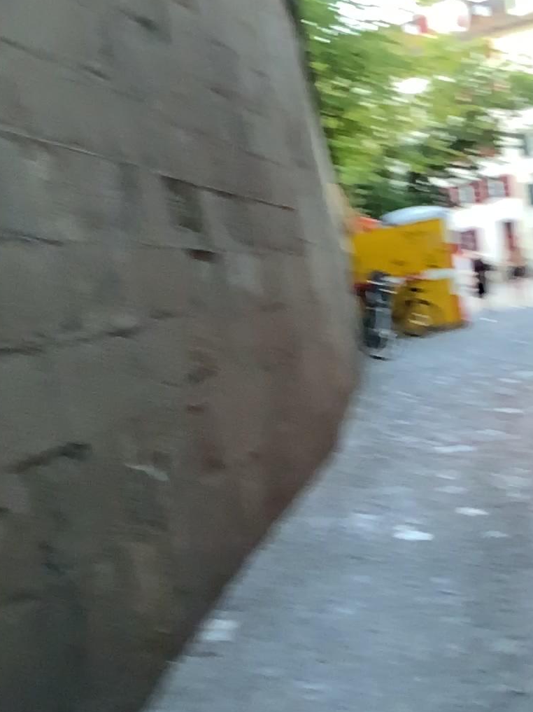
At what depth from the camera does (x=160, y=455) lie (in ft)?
11.3

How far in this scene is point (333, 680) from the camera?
3234 mm

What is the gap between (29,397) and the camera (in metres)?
2.77

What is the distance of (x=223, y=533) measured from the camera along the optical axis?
4.06 metres

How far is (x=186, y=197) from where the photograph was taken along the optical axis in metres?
4.10

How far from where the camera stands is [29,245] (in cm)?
291

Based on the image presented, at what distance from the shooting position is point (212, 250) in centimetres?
433

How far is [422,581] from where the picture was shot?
3992 millimetres

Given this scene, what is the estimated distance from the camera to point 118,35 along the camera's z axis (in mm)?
3794
